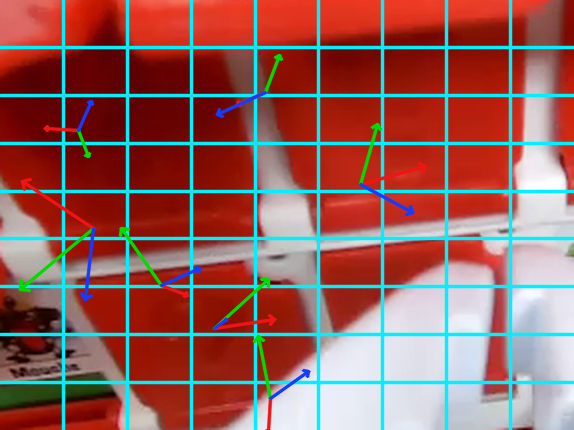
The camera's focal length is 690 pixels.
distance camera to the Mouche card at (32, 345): 12 cm
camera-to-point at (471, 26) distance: 7 cm
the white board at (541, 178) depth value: 8 cm
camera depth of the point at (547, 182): 8 cm
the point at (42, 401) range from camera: 13 cm
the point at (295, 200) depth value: 9 cm
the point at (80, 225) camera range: 9 cm
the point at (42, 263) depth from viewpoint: 9 cm
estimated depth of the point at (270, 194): 9 cm
